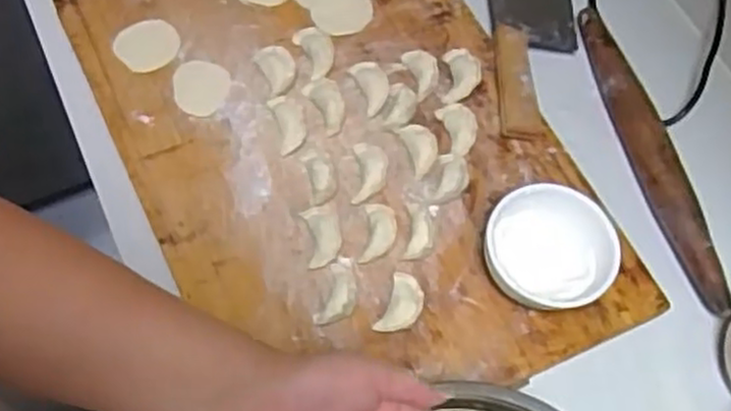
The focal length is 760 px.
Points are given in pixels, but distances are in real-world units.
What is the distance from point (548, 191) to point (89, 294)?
0.375 meters

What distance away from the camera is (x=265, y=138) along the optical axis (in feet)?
2.165

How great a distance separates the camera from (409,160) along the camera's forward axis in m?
0.661

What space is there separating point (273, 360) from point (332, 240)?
0.747 feet

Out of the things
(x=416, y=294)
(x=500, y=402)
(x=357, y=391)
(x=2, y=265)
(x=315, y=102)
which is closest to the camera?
(x=2, y=265)

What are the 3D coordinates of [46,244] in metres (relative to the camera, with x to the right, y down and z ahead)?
(-0.160, 0.019, 0.364)

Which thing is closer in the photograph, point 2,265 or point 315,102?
point 2,265

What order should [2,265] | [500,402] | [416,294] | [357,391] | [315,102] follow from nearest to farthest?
1. [2,265]
2. [357,391]
3. [500,402]
4. [416,294]
5. [315,102]

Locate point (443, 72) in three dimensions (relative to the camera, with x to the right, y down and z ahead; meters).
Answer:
(0.067, -0.118, 0.705)

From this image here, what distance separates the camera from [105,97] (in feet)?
2.184

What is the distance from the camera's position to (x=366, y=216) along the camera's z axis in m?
0.635

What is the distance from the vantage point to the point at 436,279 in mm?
623

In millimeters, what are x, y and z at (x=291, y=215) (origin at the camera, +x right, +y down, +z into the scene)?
(-62, 8, 631)

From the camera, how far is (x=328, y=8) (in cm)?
72.2

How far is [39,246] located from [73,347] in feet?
0.174

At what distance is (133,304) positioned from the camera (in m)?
0.374

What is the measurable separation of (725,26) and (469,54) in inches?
9.57

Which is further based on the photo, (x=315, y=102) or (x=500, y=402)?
(x=315, y=102)

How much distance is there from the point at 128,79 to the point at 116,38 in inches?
1.77

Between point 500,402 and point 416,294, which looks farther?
point 416,294

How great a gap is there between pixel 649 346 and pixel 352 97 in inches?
12.83

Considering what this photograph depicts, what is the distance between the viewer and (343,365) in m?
0.400

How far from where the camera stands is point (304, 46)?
27.29 inches
